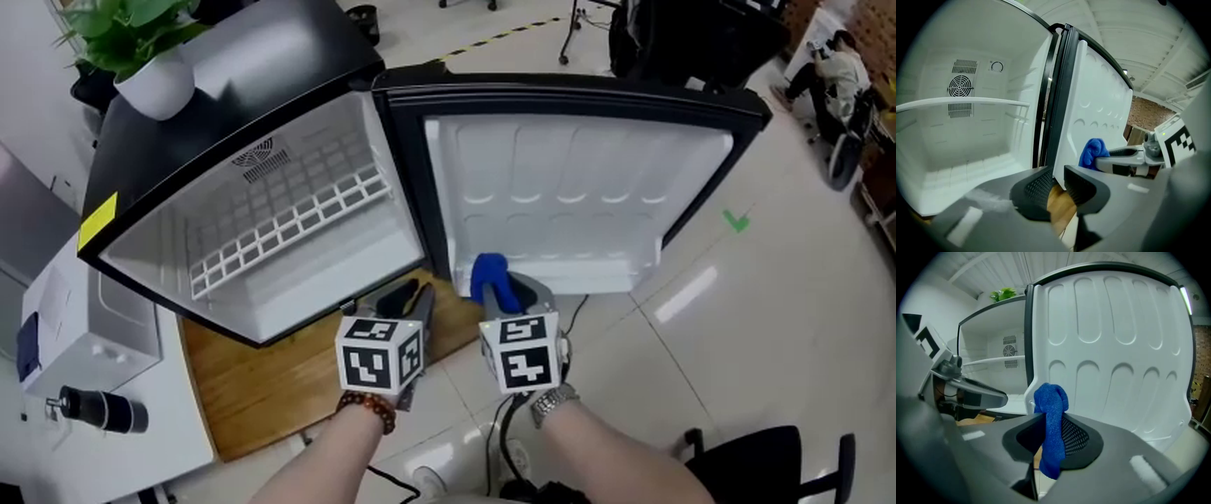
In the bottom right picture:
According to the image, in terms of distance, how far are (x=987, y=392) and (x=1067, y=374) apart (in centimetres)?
14.4

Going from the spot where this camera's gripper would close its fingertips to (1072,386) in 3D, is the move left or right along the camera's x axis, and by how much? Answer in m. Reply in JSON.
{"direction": "right", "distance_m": 0.042}

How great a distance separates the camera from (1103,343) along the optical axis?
10.6cm

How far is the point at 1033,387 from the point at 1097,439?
131mm

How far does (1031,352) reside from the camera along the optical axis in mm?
166

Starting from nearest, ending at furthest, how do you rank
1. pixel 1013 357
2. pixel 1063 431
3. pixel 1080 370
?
pixel 1063 431 → pixel 1080 370 → pixel 1013 357

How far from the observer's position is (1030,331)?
0.486ft

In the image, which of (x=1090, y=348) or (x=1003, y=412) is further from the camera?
(x=1003, y=412)

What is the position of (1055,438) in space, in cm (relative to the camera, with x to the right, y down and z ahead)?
(0.0, 8.4, 8.4)

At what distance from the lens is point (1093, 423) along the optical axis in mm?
64

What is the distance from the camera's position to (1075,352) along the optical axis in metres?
0.13

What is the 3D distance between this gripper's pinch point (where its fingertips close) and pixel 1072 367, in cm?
8.8

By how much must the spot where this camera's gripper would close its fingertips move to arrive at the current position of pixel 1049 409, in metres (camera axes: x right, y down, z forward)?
(-0.001, -0.008, -0.010)

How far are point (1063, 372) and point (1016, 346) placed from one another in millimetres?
383

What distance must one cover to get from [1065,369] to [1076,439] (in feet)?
0.38

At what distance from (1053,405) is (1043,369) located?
0.278ft

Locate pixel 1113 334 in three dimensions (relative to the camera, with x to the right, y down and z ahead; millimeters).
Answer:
(97, -70, 95)

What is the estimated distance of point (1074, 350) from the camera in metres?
0.13

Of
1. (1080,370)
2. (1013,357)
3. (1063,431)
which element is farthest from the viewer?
(1013,357)

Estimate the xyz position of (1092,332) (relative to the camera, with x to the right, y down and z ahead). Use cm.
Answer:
(6.3, -7.6, 11.0)

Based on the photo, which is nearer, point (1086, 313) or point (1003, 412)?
point (1086, 313)

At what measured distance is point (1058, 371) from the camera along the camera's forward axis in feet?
0.51

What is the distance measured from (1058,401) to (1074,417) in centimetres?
2.9

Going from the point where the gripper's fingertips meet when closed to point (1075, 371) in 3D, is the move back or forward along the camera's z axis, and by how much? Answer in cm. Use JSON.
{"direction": "forward", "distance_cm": 3.3}

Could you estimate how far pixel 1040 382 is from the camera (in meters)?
0.16

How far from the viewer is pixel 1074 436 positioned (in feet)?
0.23

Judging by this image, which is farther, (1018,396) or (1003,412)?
(1018,396)
